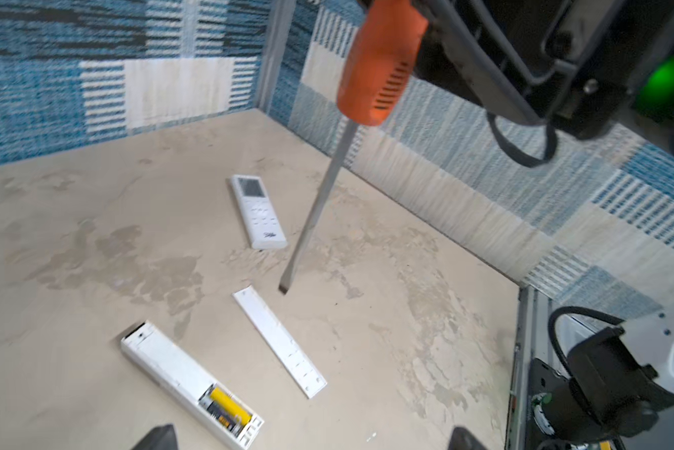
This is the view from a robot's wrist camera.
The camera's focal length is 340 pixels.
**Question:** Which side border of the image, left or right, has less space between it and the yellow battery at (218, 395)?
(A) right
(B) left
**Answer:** (B) left

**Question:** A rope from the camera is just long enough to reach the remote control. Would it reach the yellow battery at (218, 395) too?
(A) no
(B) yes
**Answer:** (B) yes

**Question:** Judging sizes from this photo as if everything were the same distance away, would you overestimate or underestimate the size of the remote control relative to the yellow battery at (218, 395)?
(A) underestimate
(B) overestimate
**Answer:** (A) underestimate

